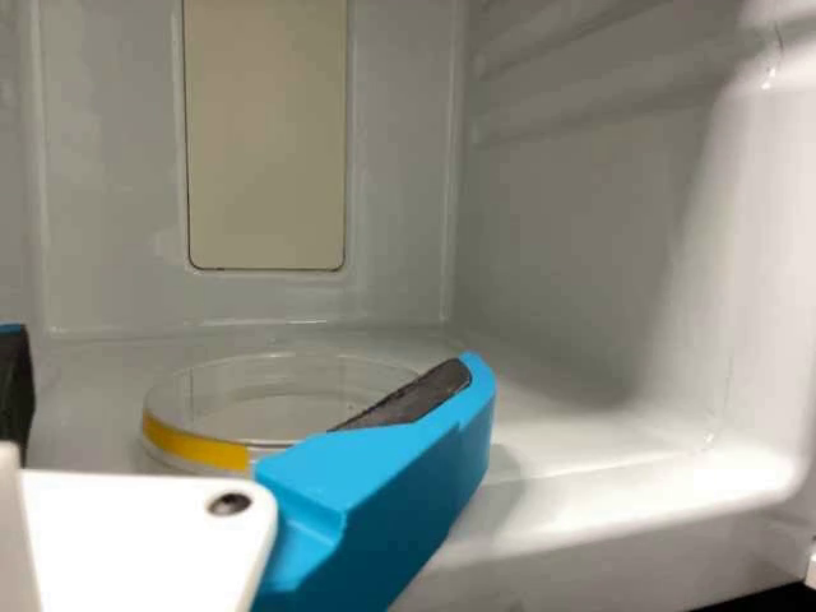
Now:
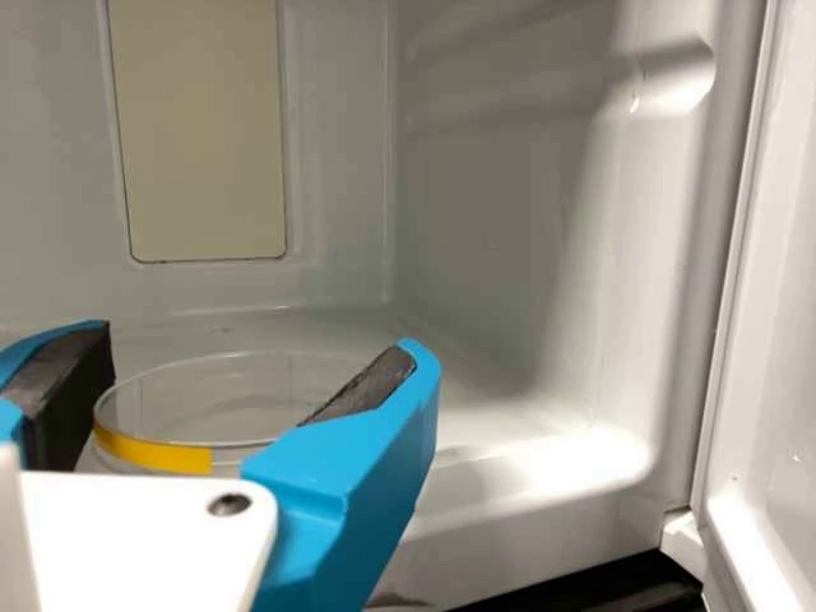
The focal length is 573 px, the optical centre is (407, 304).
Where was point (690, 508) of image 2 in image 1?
out of view
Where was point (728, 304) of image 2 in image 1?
out of view
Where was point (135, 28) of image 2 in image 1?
out of view
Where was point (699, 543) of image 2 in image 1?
out of view
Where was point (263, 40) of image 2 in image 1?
out of view
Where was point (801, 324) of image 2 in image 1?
out of view
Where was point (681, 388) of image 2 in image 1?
out of view
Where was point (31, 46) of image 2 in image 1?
out of view
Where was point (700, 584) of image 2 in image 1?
out of view
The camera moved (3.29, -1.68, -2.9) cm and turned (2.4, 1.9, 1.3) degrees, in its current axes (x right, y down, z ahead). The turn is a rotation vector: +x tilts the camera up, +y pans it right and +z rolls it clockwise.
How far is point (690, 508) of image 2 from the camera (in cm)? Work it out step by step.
In image 1: out of view, so can't triangulate
Depth by eye ≈ 20.9 cm
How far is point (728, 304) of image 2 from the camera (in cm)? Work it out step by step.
In image 1: out of view, so can't triangulate
Depth by eye ≈ 18.2 cm
